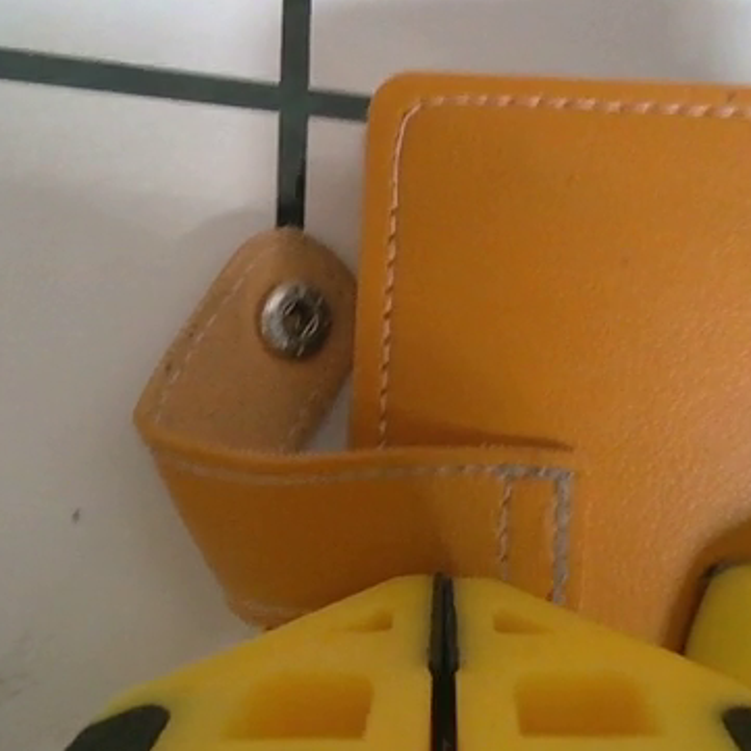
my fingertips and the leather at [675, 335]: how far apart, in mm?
41 mm.
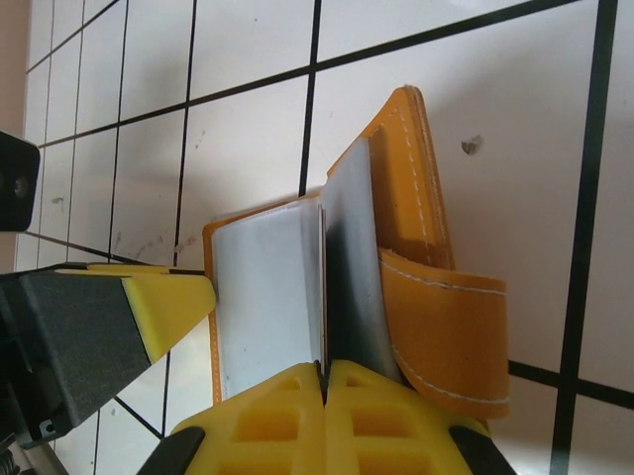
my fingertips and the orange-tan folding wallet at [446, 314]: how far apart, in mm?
39 mm.
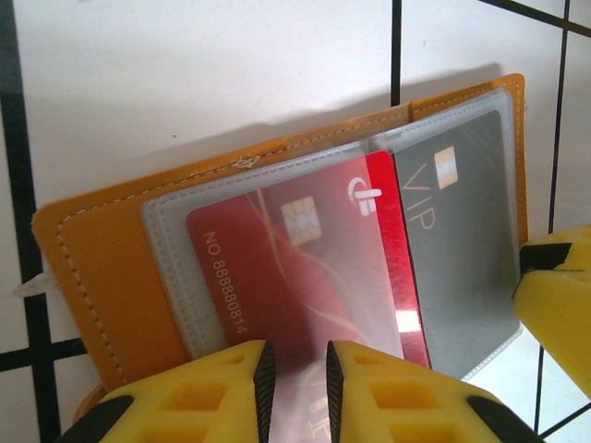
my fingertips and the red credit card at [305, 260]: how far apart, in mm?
25 mm.
